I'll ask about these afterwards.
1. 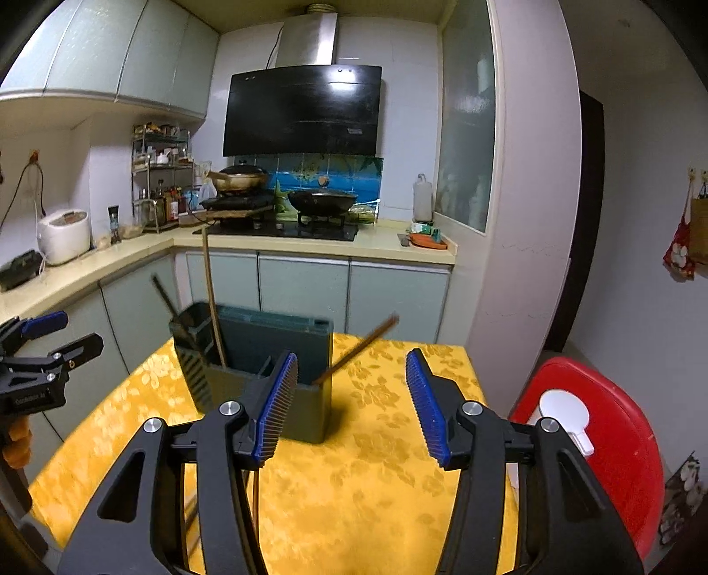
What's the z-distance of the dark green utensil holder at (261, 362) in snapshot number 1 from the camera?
33.7 cm.
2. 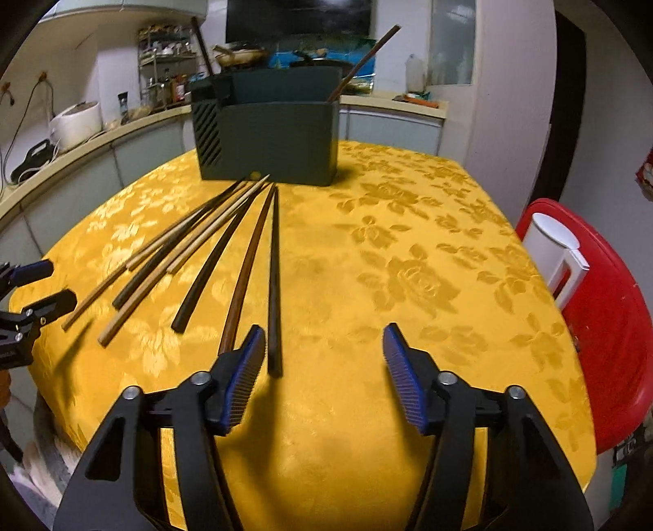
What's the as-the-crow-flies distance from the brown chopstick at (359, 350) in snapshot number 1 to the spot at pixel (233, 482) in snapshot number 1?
21.3 cm.
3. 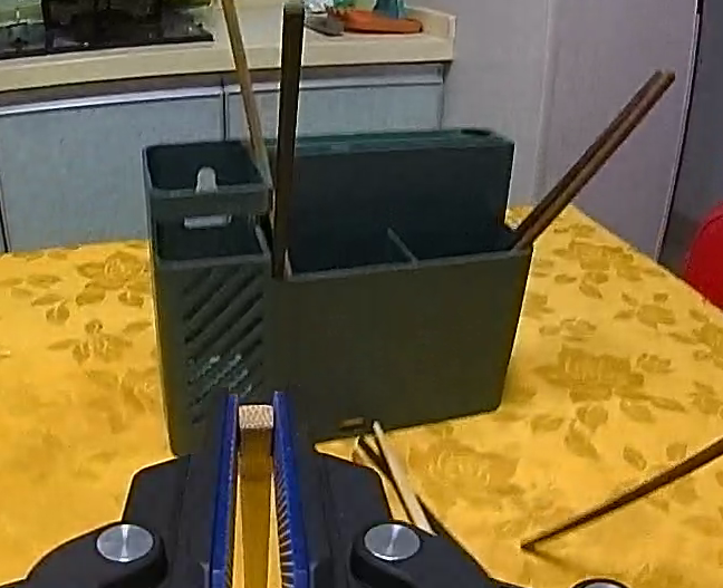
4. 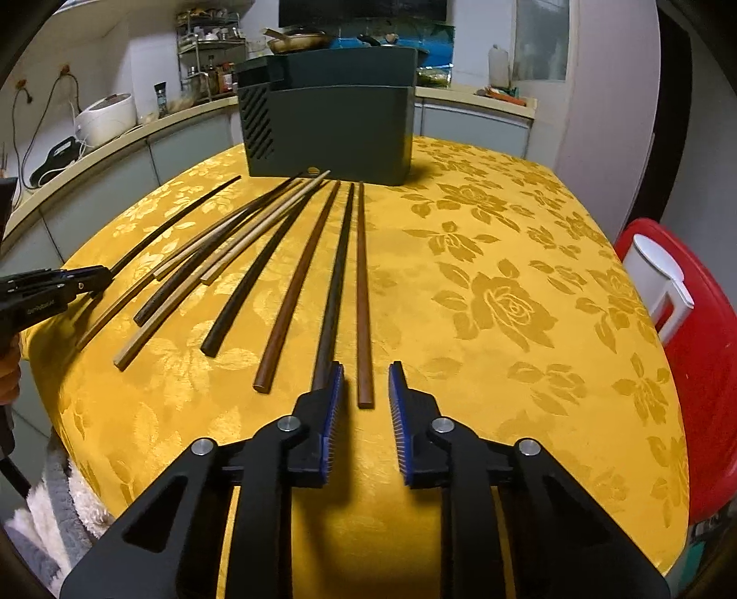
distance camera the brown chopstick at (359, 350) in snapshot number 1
25.8 cm.
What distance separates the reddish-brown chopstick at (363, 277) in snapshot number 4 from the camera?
18.2 cm.
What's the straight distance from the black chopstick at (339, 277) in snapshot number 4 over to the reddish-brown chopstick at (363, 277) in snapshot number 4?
1.5 cm.
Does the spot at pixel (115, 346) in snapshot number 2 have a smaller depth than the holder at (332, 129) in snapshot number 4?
Yes.
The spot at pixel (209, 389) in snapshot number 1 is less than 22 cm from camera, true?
No.
